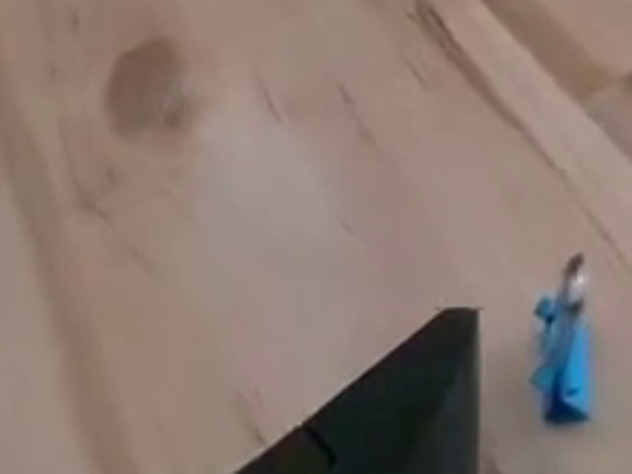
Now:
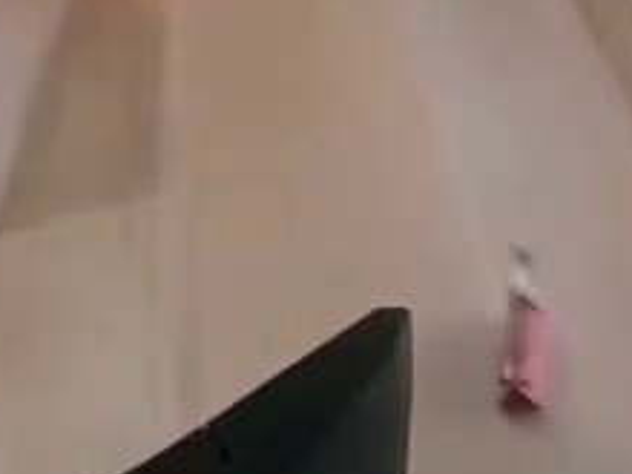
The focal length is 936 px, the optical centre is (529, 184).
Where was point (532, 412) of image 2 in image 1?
out of view
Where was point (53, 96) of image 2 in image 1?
out of view
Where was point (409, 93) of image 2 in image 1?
out of view
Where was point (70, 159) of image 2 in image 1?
out of view
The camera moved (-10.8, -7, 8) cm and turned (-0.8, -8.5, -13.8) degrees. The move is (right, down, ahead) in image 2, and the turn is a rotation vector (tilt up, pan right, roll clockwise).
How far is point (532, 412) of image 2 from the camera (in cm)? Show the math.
Same point in image 1: out of view, so can't triangulate
Depth by eye ≈ 12.7 cm
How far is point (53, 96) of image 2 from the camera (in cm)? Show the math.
Same point in image 1: out of view, so can't triangulate
Depth by eye ≈ 18.4 cm
